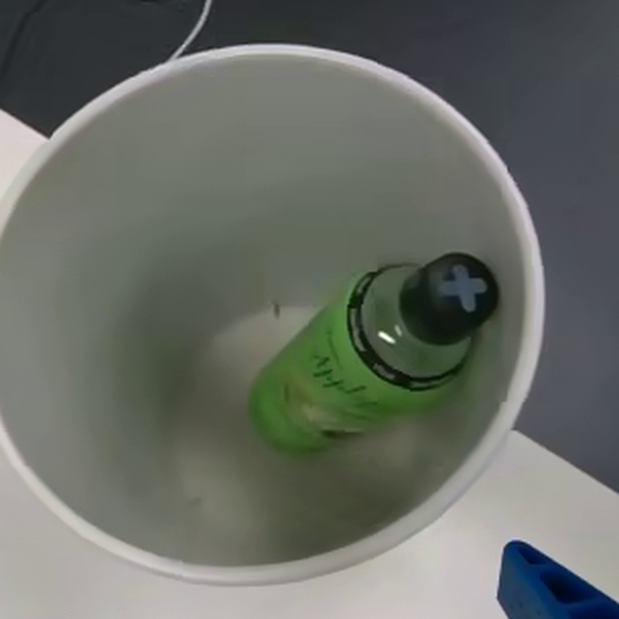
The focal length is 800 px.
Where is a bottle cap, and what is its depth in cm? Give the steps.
Location: (449, 299)
Edges: (406, 327), (491, 271)
Apparent size = sqrt((491 - 406)^2 + (327 - 271)^2) = 102 px
Actual size: about 3.7 cm
Depth = focal length * actual size / apparent size = 800 * 3.7 / 102 = 29.0 cm
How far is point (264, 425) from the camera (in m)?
0.471
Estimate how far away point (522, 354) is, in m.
0.261
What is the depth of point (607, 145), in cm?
129.1
